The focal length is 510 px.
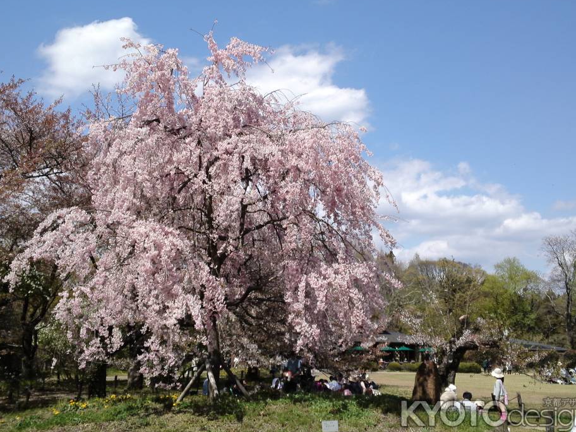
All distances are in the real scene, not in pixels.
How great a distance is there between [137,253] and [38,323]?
1150cm

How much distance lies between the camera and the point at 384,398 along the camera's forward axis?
39.1 ft

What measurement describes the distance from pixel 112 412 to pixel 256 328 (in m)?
4.47

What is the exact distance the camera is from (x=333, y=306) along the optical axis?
10794 millimetres

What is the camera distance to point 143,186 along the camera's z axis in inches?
459

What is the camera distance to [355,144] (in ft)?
39.4

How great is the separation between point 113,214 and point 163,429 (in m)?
4.45

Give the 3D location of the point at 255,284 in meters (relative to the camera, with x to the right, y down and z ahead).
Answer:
(-0.84, 1.77, 13.16)

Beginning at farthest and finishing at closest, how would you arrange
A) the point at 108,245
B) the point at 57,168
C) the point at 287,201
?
the point at 57,168 → the point at 108,245 → the point at 287,201

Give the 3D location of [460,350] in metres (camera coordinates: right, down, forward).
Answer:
(5.93, 4.60, 17.47)

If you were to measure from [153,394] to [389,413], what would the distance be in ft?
26.9

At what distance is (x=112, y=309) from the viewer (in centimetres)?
1141

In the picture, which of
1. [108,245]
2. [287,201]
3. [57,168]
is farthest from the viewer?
[57,168]

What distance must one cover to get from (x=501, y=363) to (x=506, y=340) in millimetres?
947

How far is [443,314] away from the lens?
20521 millimetres

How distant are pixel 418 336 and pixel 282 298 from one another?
9.27 m

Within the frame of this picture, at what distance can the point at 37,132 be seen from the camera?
65.2ft

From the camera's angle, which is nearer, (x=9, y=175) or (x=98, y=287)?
(x=98, y=287)

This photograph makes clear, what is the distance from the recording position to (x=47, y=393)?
20904 millimetres

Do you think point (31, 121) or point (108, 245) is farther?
point (31, 121)

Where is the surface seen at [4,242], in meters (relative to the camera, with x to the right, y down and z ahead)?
(-10.09, 0.95, 18.16)

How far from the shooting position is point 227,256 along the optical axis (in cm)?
1305
